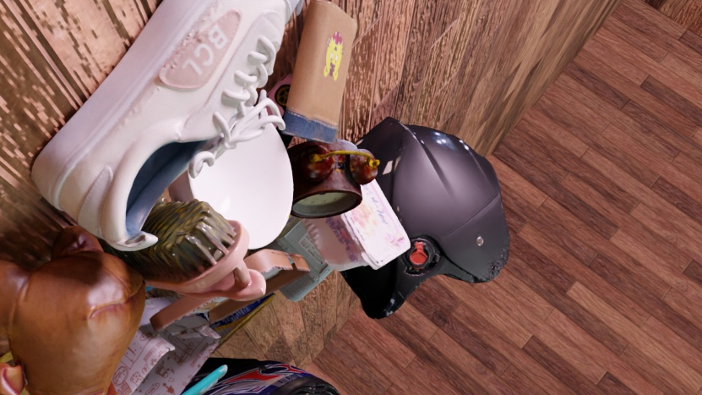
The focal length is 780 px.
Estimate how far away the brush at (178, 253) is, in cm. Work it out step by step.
Edge pixels: (100, 241), (261, 273)
Physical span across the view ≈ 11.4 cm
Span in pixels = √((261 - 100)² + (273 - 241)²) = 164 px
Distance = focal length × physical span / span in pixels = 780 × 11.4 / 164 = 54.2 cm
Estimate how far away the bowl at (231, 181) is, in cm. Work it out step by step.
Edge pixels: (172, 199), (280, 134)
Physical span across the view ≈ 10.1 cm
Span in pixels = √((280 - 172)² + (199 - 134)²) = 126 px
Distance = focal length × physical span / span in pixels = 780 × 10.1 / 126 = 62.5 cm
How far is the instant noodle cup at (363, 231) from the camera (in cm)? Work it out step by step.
Edge pixels: (322, 259), (397, 216)
Physical span across the view ≈ 9.9 cm
Span in pixels = √((397 - 322)² + (259 - 216)²) = 86 px
Distance = focal length × physical span / span in pixels = 780 × 9.9 / 86 = 89.8 cm
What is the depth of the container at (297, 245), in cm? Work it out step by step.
Edge pixels: (291, 217), (296, 301)
Physical span across the view ≈ 10.7 cm
Span in pixels = √((296 - 291)² + (301 - 217)²) = 84 px
Distance = focal length × physical span / span in pixels = 780 × 10.7 / 84 = 99.4 cm
